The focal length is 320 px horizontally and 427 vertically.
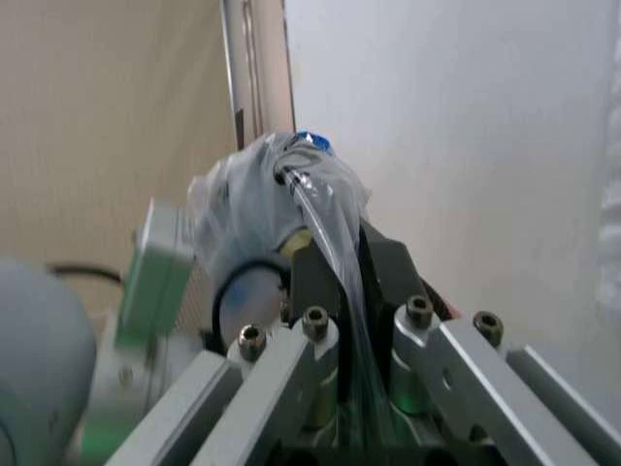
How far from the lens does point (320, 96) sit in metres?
0.741

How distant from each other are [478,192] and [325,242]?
1.382ft

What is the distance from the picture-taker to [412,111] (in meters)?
0.535

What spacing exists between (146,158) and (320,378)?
139.0cm

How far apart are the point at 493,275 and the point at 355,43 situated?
412 millimetres

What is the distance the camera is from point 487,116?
0.434m

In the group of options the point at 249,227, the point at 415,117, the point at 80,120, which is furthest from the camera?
the point at 80,120

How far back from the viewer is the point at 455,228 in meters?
0.494

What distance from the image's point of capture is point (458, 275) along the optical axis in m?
0.499

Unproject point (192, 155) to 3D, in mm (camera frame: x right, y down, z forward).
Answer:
(-496, -259, 1341)

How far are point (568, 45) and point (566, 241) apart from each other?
0.554 feet

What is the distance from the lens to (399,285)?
99 mm

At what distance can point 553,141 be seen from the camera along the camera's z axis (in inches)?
14.72

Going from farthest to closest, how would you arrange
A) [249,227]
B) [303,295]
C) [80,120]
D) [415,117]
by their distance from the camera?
[80,120]
[415,117]
[249,227]
[303,295]

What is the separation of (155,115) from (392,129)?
42.43 inches

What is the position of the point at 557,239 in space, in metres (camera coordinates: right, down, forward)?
(0.305, 0.002, 0.382)

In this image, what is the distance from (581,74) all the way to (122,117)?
1.387 meters

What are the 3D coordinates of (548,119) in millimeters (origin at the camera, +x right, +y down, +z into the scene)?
(290, -106, 376)

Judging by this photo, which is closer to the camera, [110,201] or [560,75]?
[560,75]

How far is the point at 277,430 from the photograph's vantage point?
2.57 inches

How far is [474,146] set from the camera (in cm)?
45.3

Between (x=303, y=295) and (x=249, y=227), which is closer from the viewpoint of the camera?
(x=303, y=295)

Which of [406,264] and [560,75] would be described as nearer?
[406,264]
